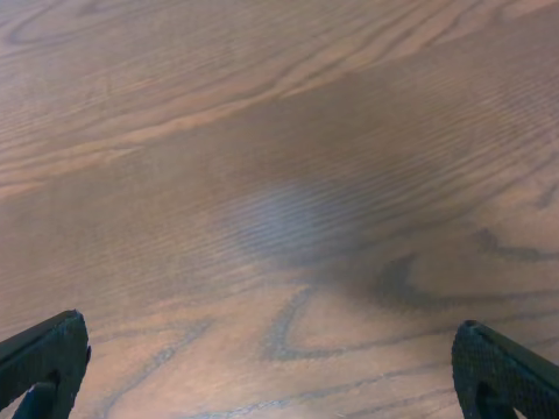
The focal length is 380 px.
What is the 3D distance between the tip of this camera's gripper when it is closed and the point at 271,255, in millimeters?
203

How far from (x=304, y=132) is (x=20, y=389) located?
0.986 feet

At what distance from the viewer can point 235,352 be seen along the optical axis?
10.70 inches

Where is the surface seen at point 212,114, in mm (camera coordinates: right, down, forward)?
(-65, -93, 366)

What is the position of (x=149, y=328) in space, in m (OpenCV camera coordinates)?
(-0.100, 0.092, 0.288)

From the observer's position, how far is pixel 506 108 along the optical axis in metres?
0.32

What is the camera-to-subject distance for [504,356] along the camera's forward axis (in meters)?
0.08

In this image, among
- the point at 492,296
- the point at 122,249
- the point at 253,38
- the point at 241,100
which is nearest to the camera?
the point at 492,296

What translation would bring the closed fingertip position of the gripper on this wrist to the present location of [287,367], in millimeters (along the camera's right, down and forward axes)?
(8, 75, 168)

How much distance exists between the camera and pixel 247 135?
1.147 ft

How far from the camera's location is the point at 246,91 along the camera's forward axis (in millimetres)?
372

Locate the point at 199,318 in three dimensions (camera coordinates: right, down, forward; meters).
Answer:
(-0.061, 0.083, 0.286)

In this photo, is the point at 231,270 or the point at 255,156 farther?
the point at 255,156

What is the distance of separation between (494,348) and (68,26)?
1.816ft

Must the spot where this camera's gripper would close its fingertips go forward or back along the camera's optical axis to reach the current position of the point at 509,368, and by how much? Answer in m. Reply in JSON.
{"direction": "back", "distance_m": 0.020}

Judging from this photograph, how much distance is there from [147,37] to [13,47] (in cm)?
18.5

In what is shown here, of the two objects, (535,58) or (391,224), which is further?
(535,58)

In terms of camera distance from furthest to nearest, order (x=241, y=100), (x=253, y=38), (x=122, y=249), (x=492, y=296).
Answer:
(x=253, y=38) > (x=241, y=100) > (x=122, y=249) > (x=492, y=296)

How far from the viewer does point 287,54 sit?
0.39m

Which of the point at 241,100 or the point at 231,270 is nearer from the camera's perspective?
the point at 231,270

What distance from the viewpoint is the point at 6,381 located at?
6.6 cm

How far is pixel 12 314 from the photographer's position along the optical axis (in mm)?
308

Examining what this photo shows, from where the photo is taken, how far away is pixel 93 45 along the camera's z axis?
43.6cm

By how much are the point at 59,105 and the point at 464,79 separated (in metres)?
0.41

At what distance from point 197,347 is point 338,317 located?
10.6cm

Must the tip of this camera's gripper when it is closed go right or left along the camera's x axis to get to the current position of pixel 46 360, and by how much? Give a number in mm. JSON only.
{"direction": "left", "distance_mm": 46}

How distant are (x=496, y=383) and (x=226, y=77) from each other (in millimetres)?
363
